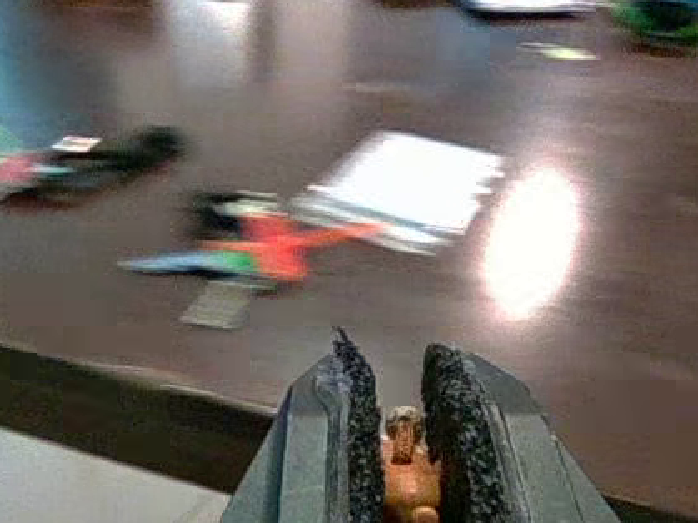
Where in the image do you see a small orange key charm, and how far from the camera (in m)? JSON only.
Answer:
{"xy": [407, 473], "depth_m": 0.091}

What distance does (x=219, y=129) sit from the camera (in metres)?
0.357

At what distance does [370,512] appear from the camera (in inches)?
2.87

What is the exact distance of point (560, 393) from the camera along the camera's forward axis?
0.204m

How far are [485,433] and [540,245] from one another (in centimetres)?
20.1

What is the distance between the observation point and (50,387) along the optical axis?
0.208 m

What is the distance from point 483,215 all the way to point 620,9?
0.425m

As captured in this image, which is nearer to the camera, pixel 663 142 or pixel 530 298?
pixel 530 298

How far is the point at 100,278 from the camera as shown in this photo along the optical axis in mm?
242

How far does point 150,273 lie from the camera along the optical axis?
24.7 centimetres

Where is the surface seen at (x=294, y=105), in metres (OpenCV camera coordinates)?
(-0.032, -0.088, 0.390)

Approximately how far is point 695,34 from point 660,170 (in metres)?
0.267

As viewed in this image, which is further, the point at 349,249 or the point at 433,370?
the point at 349,249

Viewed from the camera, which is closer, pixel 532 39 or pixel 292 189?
pixel 292 189

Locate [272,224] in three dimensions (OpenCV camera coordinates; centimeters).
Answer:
(-3.2, -1.5, 27.8)

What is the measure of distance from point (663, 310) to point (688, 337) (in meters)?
0.015

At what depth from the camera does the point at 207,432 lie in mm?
197

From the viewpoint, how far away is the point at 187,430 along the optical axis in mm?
199
